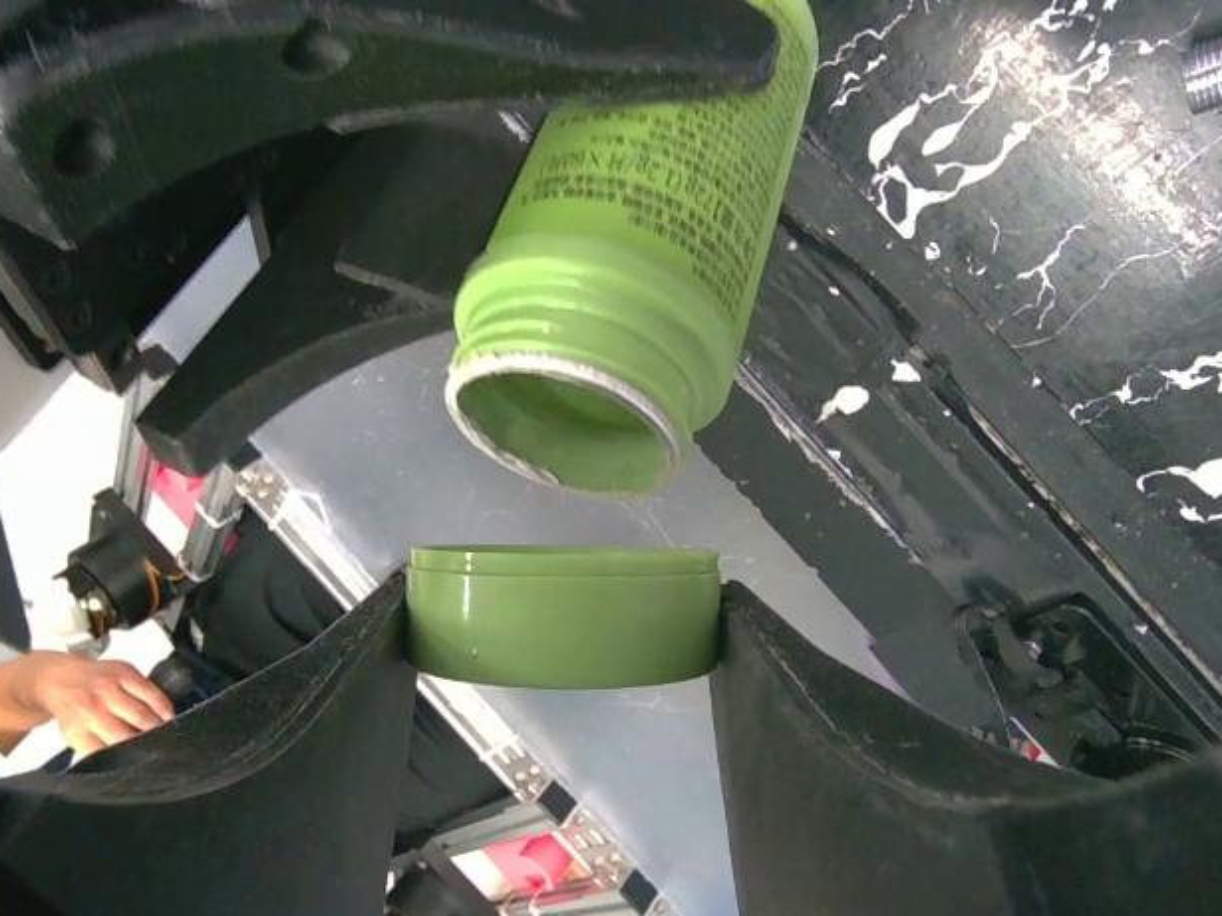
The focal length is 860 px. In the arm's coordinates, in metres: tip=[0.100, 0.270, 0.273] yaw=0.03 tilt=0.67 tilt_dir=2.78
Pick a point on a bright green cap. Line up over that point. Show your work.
Bright green cap: at (563, 618)
Going straight down, the gripper lands at: (971, 201)
Gap right in the picture ≈ 0.016 m (measured parallel to the ground, though from here the point appears left of the landing spot)
Gap up in the picture ≈ 0.021 m (measured parallel to the ground, though from here the point appears below the landing spot)
Picture right, in the arm's axes = (cos(yaw), sin(yaw)) = (cos(0.03), sin(0.03)) = (1.000, 0.030)
Picture up, in the arm's axes = (-sin(yaw), cos(yaw)) = (-0.030, 1.000)
Move = gap right × picture right + gap up × picture up = 0.016 × (1.000, 0.030) + 0.021 × (-0.030, 1.000) = (0.015, 0.021) m
New position = tip + move = (0.100, 0.270) + (0.015, 0.021) = (0.115, 0.291) m
Length of the move = √(0.015² + 0.021²) = 0.026 m
Lined up before the move (within 0.02 m)? 0.026 ≥ 0.02, so no
